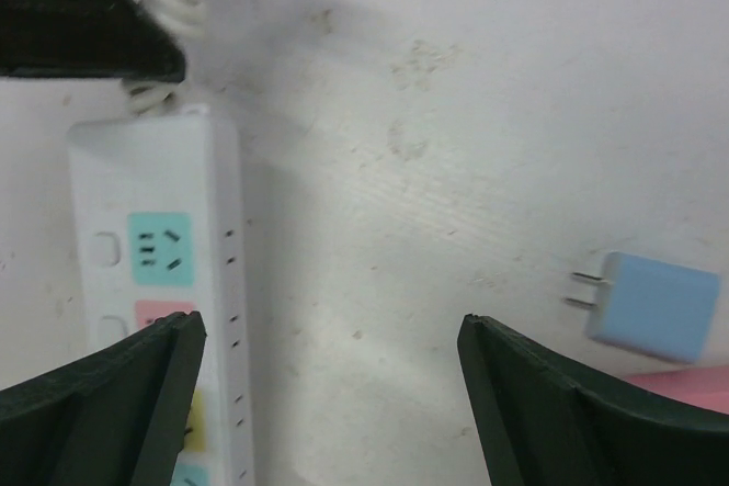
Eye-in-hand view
(1) How far left or right should I steer the arm to line up with the socket at 159,229? (Unit: mm)
Solution: 80 millimeters to the left
(2) Would the gripper have to move left or right to meet the plug at 653,306?
Solution: right
